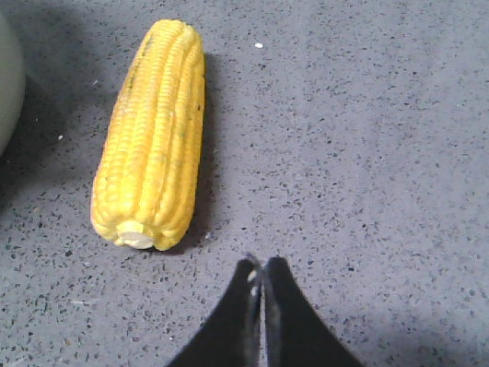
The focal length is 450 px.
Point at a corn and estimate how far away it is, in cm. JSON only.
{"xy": [144, 187], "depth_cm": 21.1}
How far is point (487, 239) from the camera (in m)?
0.24
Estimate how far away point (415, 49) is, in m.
0.33
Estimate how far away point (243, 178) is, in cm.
26.8
